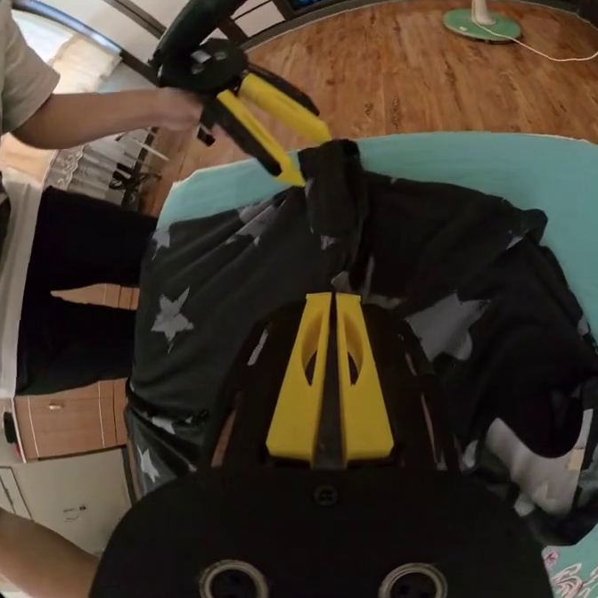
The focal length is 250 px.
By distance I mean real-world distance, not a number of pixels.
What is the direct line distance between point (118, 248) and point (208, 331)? Estimated: 0.301 meters.
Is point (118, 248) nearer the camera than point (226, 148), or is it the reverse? Point (118, 248), I think.
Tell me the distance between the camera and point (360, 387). Point (360, 387) sits about 0.073 meters away.
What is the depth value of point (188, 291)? About 0.354 meters from the camera.
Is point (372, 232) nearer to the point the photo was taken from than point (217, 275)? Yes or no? Yes.
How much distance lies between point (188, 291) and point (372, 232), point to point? Estimated: 0.269 meters.
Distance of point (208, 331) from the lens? That's 0.329 meters.
